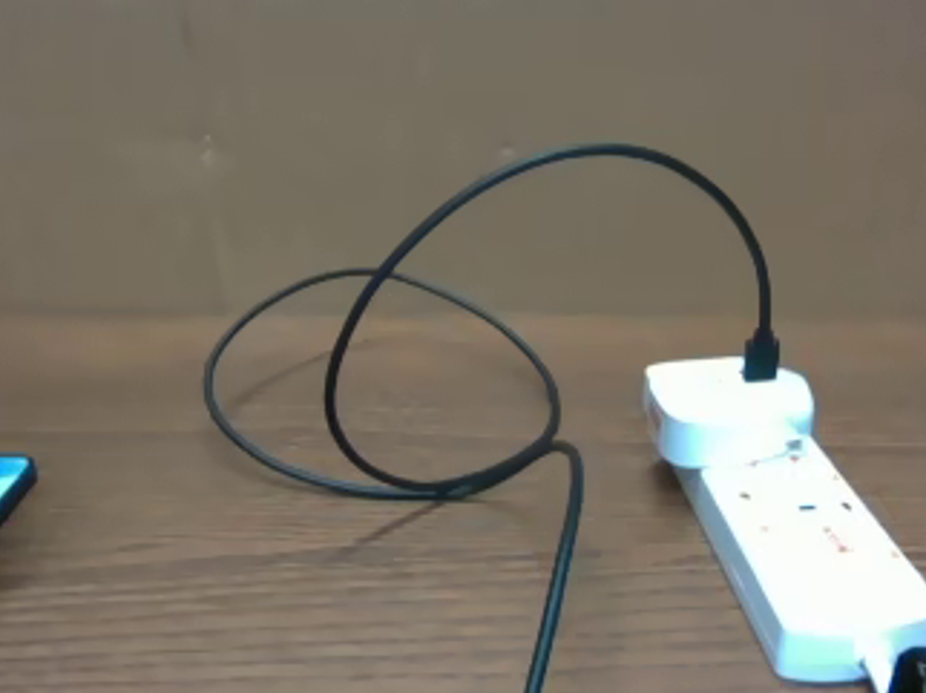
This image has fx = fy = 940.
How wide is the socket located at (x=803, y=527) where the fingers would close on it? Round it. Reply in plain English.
It measures about 6 cm.
